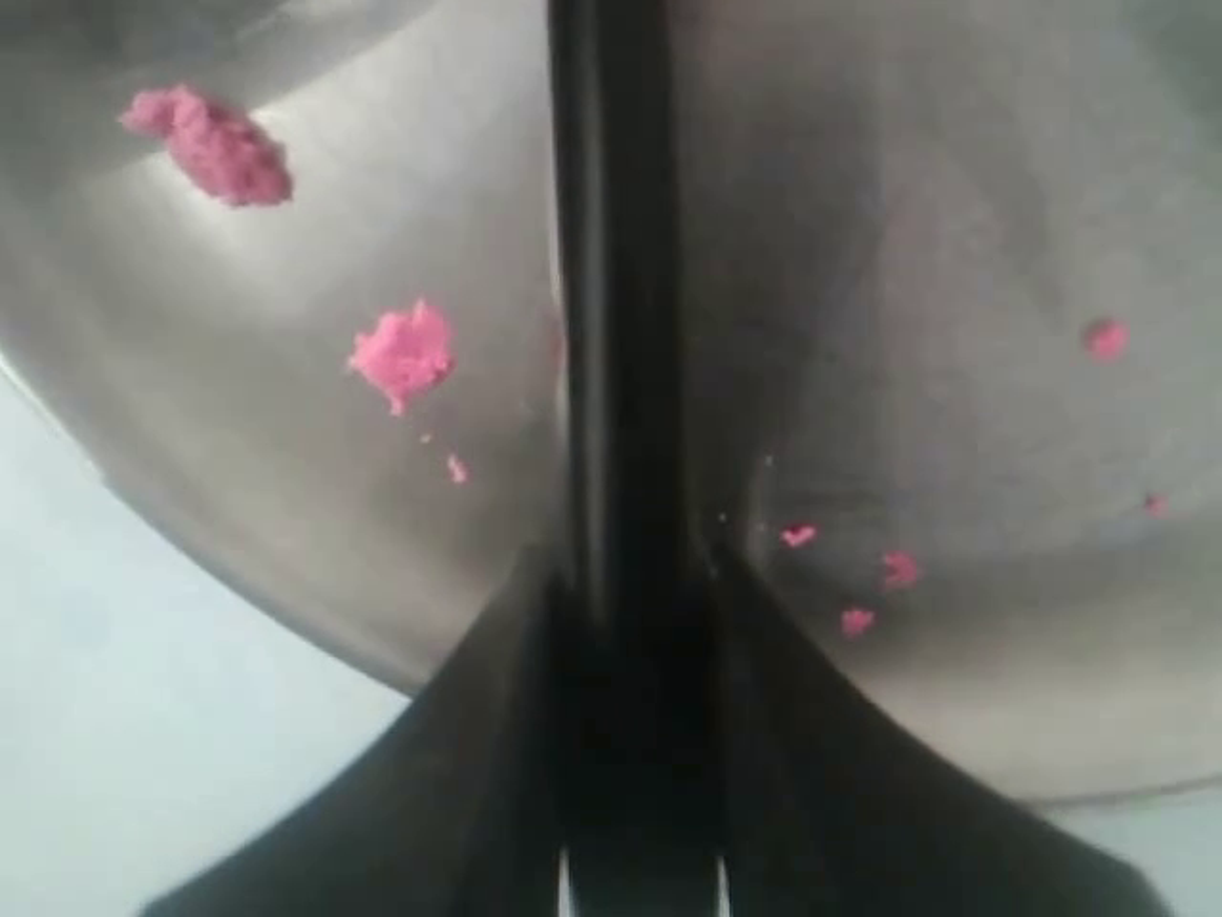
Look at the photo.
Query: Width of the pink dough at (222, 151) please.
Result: 1.1 cm.
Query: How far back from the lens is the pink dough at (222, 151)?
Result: 12.3 cm.
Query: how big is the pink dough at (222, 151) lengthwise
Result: 2.2 cm.
